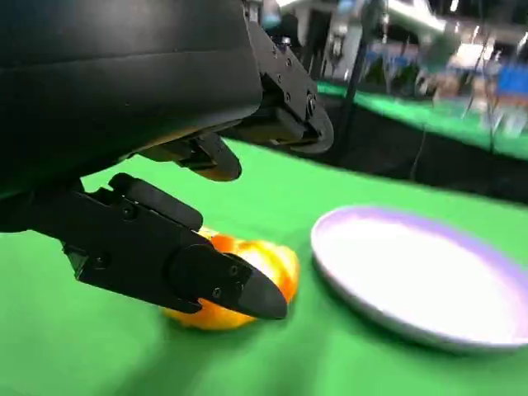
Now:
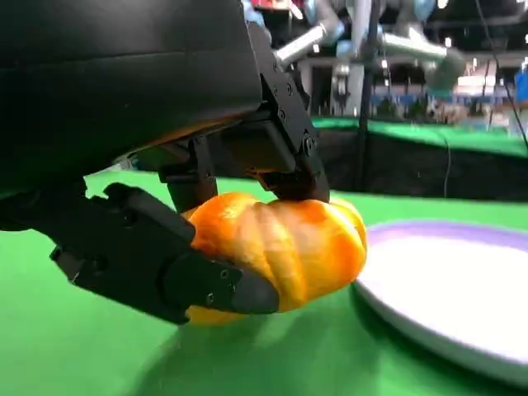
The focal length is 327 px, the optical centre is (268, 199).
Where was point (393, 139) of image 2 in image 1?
[374, 114]
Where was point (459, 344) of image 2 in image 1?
[372, 311]
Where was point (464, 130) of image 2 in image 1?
[443, 113]
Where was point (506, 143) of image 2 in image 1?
[474, 134]
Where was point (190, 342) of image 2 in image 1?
hidden
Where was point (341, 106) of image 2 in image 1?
[334, 65]
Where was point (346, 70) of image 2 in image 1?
[344, 30]
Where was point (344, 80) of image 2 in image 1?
[340, 40]
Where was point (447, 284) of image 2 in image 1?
[383, 264]
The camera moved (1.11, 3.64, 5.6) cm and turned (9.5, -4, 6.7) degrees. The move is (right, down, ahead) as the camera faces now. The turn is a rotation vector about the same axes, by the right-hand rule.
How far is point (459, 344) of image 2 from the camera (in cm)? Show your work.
Same point in image 1: (372, 311)
Lens distortion: small
With the camera's turn undone = (372, 311) rotated by (-9.5, 4, -6.7) degrees = (424, 364)
Disparity in x = 424 - 459 = -35 px
Pixels from centre = 424 - 268 = 156 px
Depth = (focal length · move right - pixels from centre · move ahead) / disparity = (327 · 1.11 - 156 · 5.6) / (-35) = (362.97 - 873.6) / (-35) = -510.63 / (-35) = 14.6 cm
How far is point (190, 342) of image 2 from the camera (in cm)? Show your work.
Same point in image 1: hidden, so can't triangulate
Depth by eye ≈ 17.2 cm
